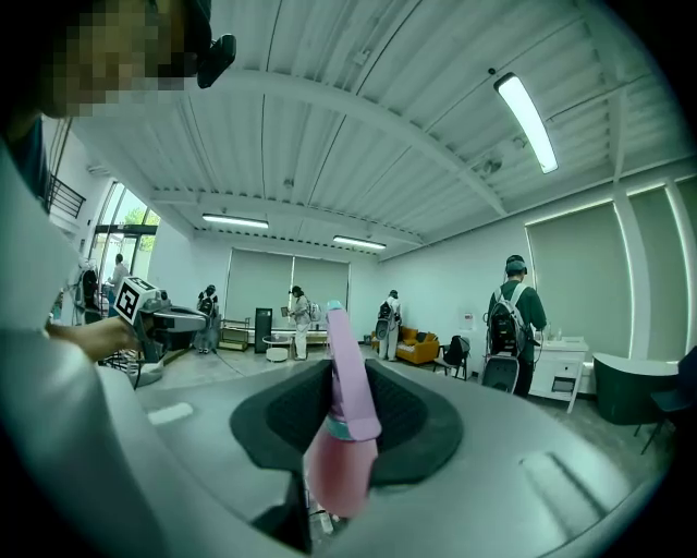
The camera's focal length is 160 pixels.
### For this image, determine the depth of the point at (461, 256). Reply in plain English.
Its depth is about 3.15 meters.

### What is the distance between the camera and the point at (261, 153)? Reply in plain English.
It's about 1.59 meters away.

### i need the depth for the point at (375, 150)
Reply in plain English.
Approximately 1.62 meters.

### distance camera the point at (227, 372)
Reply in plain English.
Its depth is about 2.31 meters.

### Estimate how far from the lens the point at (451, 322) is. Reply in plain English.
I'd say 3.21 meters.

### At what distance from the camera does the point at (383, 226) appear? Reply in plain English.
Roughly 3.52 meters.

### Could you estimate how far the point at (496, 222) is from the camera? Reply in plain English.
2.45 meters from the camera.

